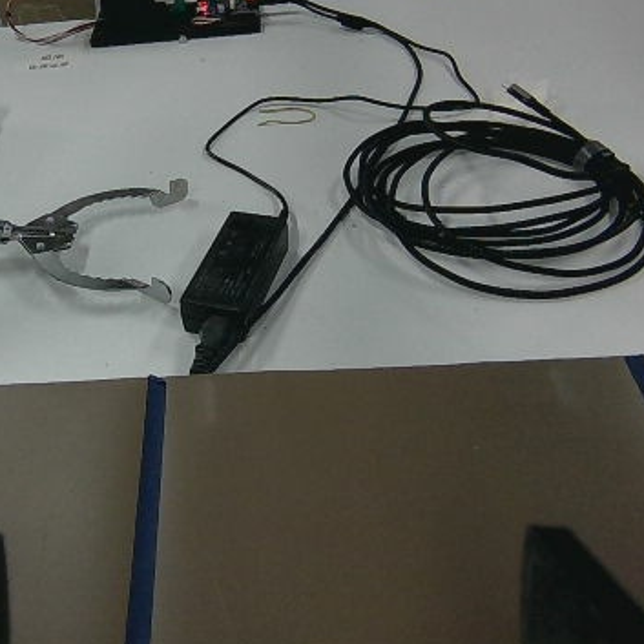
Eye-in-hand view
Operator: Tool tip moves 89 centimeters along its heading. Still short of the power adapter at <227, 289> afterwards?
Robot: No.
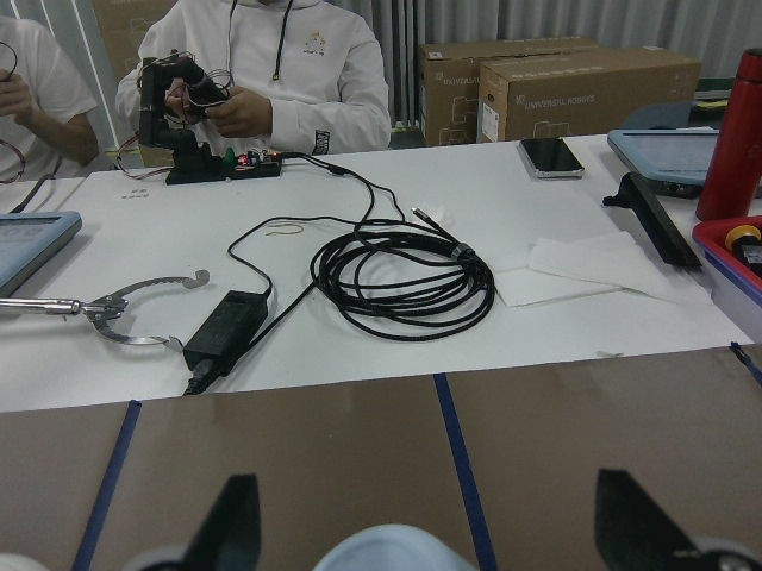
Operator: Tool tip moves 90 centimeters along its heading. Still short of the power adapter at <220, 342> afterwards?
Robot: No.
